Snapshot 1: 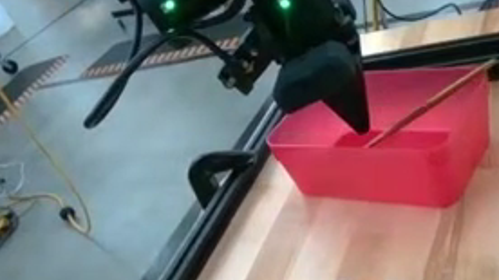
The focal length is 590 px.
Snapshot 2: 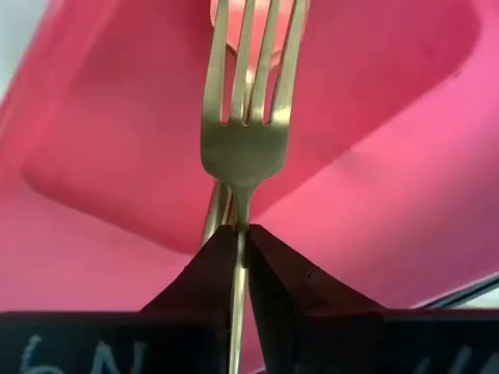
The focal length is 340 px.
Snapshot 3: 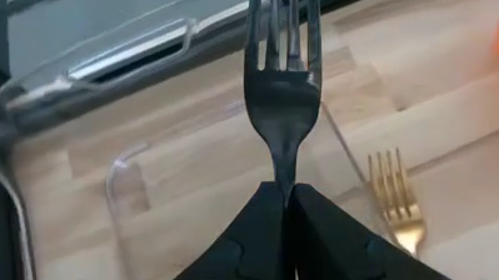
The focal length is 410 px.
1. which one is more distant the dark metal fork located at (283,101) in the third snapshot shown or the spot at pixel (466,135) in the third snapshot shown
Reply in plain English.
The spot at pixel (466,135) in the third snapshot shown lies farther out.
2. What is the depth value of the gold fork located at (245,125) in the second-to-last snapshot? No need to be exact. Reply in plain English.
9 centimetres.
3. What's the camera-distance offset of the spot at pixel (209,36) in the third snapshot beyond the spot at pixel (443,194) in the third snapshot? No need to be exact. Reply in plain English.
I'd say 5 centimetres.
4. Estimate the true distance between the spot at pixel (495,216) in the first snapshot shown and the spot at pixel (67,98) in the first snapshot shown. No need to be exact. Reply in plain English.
About 393 centimetres.
